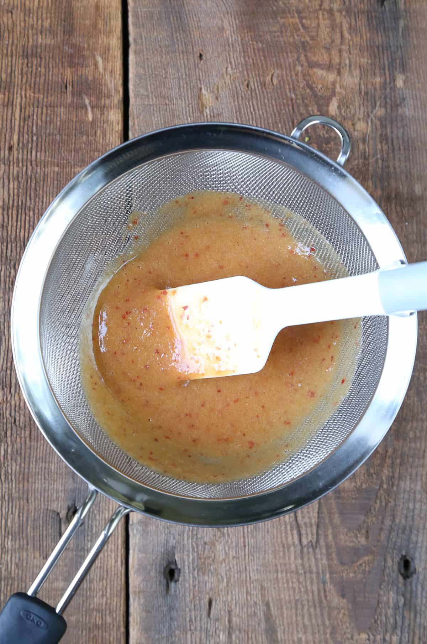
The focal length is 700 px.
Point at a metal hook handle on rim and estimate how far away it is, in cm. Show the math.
Position in the image: (332, 126)
Edges: (301, 120), (350, 147)
Size in the image = √((350 − 301)² + (147 − 120)²) = 56 px
Actual size ≈ 2.8 cm
Depth = focal length × actual size ÷ size in the image = 700 × 2.8 ÷ 56 = 35.0 cm
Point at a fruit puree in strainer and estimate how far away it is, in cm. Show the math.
Position in the image: (211, 405)
Edges: (191, 480), (235, 194)
Size in the image = √((235 − 191)² + (480 − 194)²) = 289 px
Actual size ≈ 15.8 cm
Depth = focal length × actual size ÷ size in the image = 700 × 15.8 ÷ 289 = 38.3 cm
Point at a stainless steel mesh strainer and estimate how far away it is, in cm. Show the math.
Position in the image: (101, 240)
Edges: (58, 611), (255, 128)
Size in the image = √((255 − 58)² + (611 − 128)²) = 522 px
Actual size ≈ 26.8 cm
Depth = focal length × actual size ÷ size in the image = 700 × 26.8 ÷ 522 = 35.9 cm
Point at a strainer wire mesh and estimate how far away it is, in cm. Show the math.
Position in the image: (112, 243)
Edges: (50, 266), (384, 328)
Size in the image = √((384 − 50)² + (328 − 266)²) = 340 px
Actual size ≈ 18.2 cm
Depth = focal length × actual size ÷ size in the image = 700 × 18.2 ÷ 340 = 37.5 cm
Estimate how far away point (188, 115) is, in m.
0.411
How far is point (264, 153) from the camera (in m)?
0.351
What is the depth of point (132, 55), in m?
0.413
